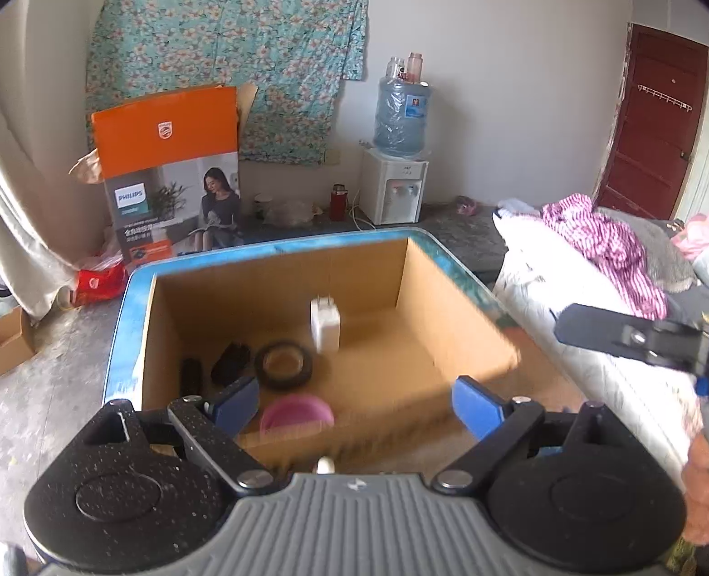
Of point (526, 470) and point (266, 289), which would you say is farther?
point (266, 289)

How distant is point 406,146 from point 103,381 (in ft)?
5.344

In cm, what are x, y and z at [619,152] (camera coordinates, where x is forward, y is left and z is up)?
(210.6, -231.2, 122.0)

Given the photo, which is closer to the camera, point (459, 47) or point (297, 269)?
point (297, 269)

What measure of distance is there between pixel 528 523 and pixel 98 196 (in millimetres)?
1819

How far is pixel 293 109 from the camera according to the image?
1518 millimetres

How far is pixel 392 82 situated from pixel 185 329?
1514 mm

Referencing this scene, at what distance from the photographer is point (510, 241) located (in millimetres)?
681

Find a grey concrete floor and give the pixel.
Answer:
[43, 399]

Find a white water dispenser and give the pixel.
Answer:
(393, 187)

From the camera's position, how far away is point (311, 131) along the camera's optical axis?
5.297 feet

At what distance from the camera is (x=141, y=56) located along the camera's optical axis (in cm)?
107.5

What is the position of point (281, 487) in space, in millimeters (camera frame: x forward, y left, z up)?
(59, 15, -40)

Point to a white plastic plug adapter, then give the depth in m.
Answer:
(325,325), 0.386 m

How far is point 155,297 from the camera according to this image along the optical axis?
31.1 centimetres

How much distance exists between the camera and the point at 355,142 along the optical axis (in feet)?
5.649

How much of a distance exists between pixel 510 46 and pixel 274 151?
1585mm

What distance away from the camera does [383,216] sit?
1803 mm

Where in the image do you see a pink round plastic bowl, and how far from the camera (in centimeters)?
(298, 412), 31.9 centimeters

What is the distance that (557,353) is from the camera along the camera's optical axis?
1.912ft

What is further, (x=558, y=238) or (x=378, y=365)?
(x=558, y=238)

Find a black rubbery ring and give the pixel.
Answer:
(283, 364)
